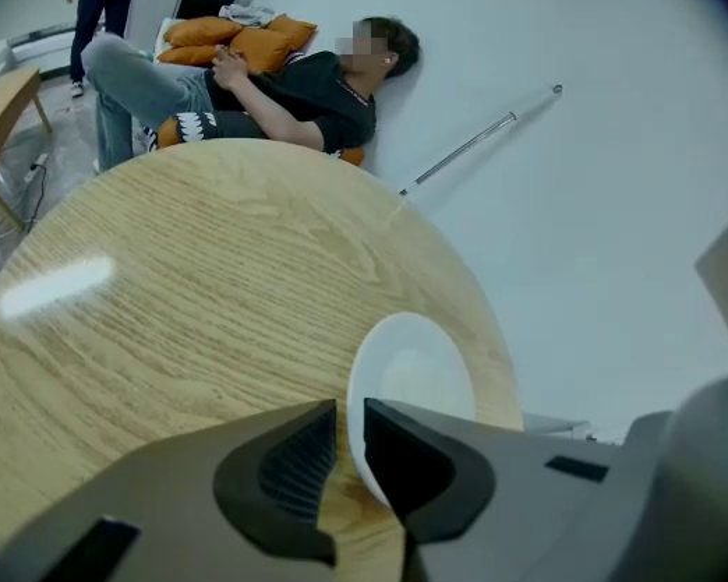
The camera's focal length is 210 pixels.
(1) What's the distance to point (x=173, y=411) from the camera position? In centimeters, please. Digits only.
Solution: 6.2
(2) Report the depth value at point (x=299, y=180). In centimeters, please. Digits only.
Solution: 18.0
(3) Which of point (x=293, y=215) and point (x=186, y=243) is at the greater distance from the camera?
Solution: point (x=293, y=215)
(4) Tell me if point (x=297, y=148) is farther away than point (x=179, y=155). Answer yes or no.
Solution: Yes
